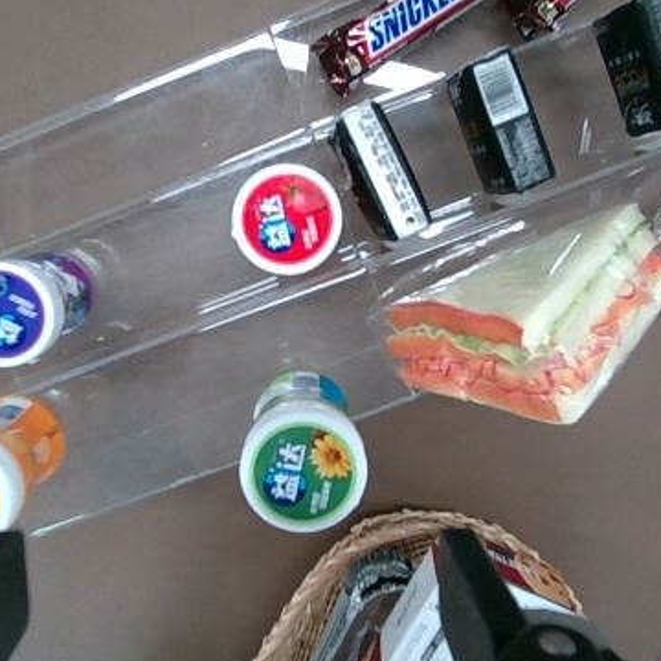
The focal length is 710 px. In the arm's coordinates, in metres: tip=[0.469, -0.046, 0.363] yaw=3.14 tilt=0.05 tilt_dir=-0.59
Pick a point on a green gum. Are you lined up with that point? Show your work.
Green gum: at (305, 461)
Where the gripper would land: (293, 314)
Offset right in the image ≈ 0.011 m
Offset up in the image ≈ -0.034 m
Image right, in the arm's axes = (cos(yaw), sin(yaw)) = (cos(3.14), sin(3.14)) = (-1.000, 0.002)
Image up, in the arm's axes = (-sin(yaw), cos(yaw)) = (-0.002, -1.000)
Move = offset right × image right + offset up × image up = 0.011 × (-1.000, 0.002) + (-0.034) × (-0.002, -1.000) = (-0.011, 0.034) m
New position = tip + move = (0.469, -0.046) + (-0.011, 0.034) = (0.458, -0.012) m
Distance to move = √((-0.011)² + 0.034²) = 0.036 m
Lined up (within 0.02 m)? 0.036 ≥ 0.02, so no
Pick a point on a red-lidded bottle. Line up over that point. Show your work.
Red-lidded bottle: at (289, 219)
Where the gripper would land: (293, 314)
Offset right in the image ≈ 0.005 m
Offset up in the image ≈ 0.070 m
Image right, in the arm's axes = (cos(yaw), sin(yaw)) = (cos(3.14), sin(3.14)) = (-1.000, 0.002)
Image up, in the arm's axes = (-sin(yaw), cos(yaw)) = (-0.002, -1.000)
Move = offset right × image right + offset up × image up = 0.005 × (-1.000, 0.002) + 0.070 × (-0.002, -1.000) = (-0.005, -0.070) m
New position = tip + move = (0.469, -0.046) + (-0.005, -0.070) = (0.464, -0.116) m
Distance to move = √((-0.005)² + (-0.070)²) = 0.070 m
Lined up already (within 0.02 m)? 0.070 ≥ 0.02, so no
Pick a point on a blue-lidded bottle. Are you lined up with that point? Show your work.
Blue-lidded bottle: at (13, 307)
Where the gripper would land: (293, 314)
Offset right in the image ≈ -0.135 m
Offset up in the image ≈ 0.029 m
Image right, in the arm's axes = (cos(yaw), sin(yaw)) = (cos(3.14), sin(3.14)) = (-1.000, 0.002)
Image up, in the arm's axes = (-sin(yaw), cos(yaw)) = (-0.002, -1.000)
Move = offset right × image right + offset up × image up = -0.135 × (-1.000, 0.002) + 0.029 × (-0.002, -1.000) = (0.135, -0.029) m
New position = tip + move = (0.469, -0.046) + (0.135, -0.029) = (0.604, -0.075) m
Distance to move = √(0.135² + (-0.029)²) = 0.138 m
Lined up (within 0.02 m)? 0.138 ≥ 0.02, so no
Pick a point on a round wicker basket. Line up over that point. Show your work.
Round wicker basket: at (283, 656)
Where the gripper would land: (293, 314)
Offset right in the image ≈ -0.012 m
Offset up in the image ≈ -0.251 m
Image right, in the arm's axes = (cos(yaw), sin(yaw)) = (cos(3.14), sin(3.14)) = (-1.000, 0.002)
Image up, in the arm's axes = (-sin(yaw), cos(yaw)) = (-0.002, -1.000)
Move = offset right × image right + offset up × image up = -0.012 × (-1.000, 0.002) + (-0.251) × (-0.002, -1.000) = (0.013, 0.251) m
New position = tip + move = (0.469, -0.046) + (0.013, 0.251) = (0.482, 0.205) m
Distance to move = √(0.013² + 0.251²) = 0.251 m
Lined up already (within 0.02 m)? 0.251 ≥ 0.02, so no
